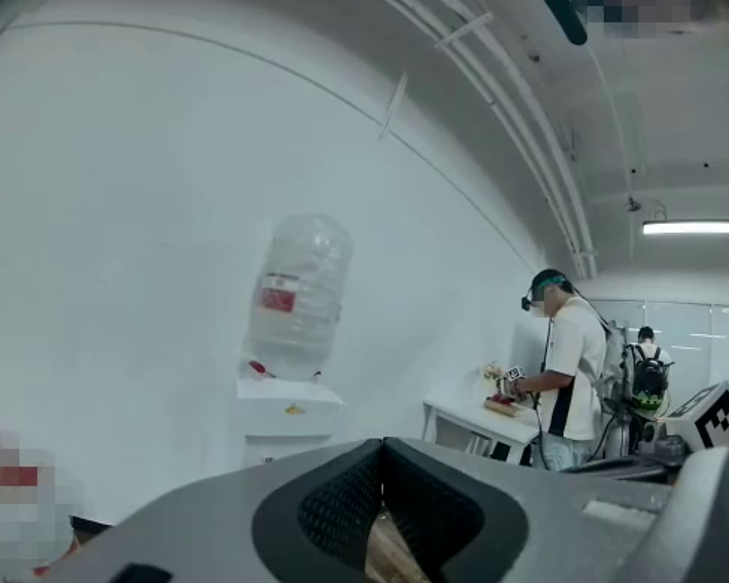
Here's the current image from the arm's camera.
Operator: Work out how far the point at column 224, row 367 is from the camera's viewpoint. (in centimetres)
Robot: 70.3 cm
Operator: Who's closer to the camera, the point at column 461, row 413 or the point at column 585, row 291?
Robot: the point at column 461, row 413
Operator: More than 60 cm between the camera and the point at column 416, row 395?
Robot: yes
